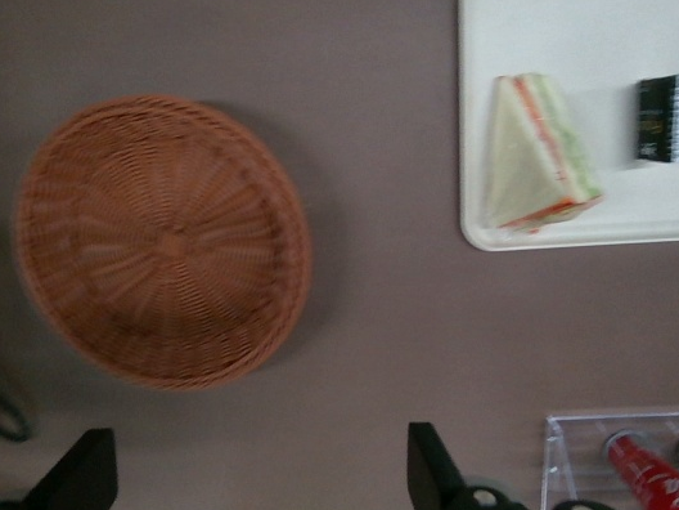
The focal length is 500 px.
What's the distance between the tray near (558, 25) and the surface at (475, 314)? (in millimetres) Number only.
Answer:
292
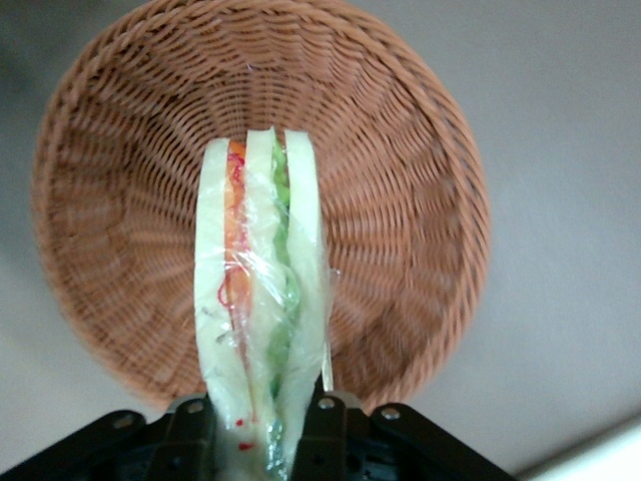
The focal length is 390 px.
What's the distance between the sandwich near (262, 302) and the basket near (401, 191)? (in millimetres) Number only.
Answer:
172
